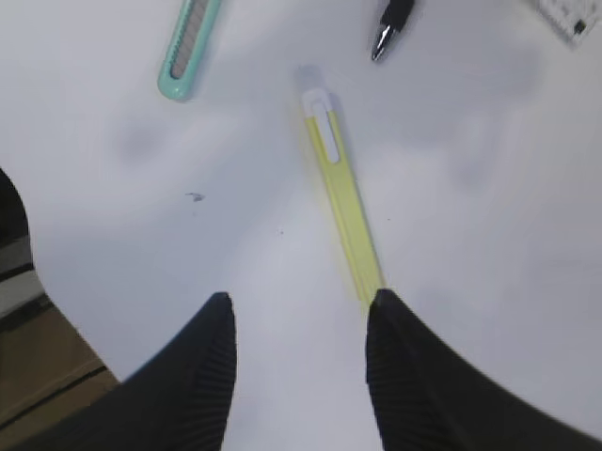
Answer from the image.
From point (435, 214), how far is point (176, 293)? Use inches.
Best guess: 5.8 inches.
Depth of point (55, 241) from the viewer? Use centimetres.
That's 24.4 centimetres.
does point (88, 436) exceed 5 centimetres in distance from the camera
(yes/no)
Yes.
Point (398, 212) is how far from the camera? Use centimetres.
I'd say 24.9 centimetres.
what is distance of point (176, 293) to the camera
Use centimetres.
About 25.3 centimetres from the camera.
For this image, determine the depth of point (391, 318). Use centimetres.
9.9 centimetres.
